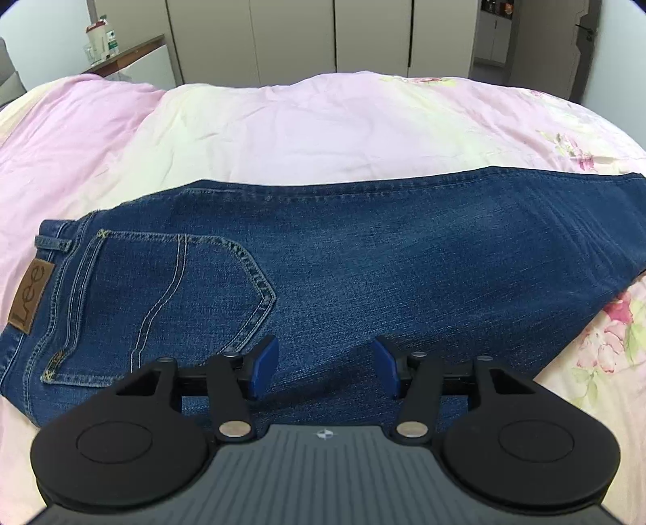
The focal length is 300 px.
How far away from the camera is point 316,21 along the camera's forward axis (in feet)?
3.677

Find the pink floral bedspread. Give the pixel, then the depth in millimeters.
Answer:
[323,133], 367 millimeters

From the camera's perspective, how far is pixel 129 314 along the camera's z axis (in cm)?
17.7

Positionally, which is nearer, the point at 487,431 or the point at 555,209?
the point at 487,431

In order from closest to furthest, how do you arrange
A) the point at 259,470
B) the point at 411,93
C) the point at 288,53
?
1. the point at 259,470
2. the point at 411,93
3. the point at 288,53

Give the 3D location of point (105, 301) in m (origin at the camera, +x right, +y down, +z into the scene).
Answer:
(-0.163, 0.024, 0.178)

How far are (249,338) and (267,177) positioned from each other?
199mm

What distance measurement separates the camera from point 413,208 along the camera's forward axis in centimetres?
26.6

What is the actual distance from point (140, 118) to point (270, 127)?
0.306 metres

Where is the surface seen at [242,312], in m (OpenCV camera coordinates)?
(-0.054, 0.029, 0.189)

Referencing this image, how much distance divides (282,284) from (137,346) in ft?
0.368

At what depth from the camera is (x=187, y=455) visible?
0.048 metres

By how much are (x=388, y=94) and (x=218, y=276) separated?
1.434 ft

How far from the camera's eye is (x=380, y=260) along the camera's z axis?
226 mm

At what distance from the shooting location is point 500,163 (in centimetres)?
33.0

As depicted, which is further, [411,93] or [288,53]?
[288,53]

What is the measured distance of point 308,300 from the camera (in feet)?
0.650

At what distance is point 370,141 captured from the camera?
353 mm
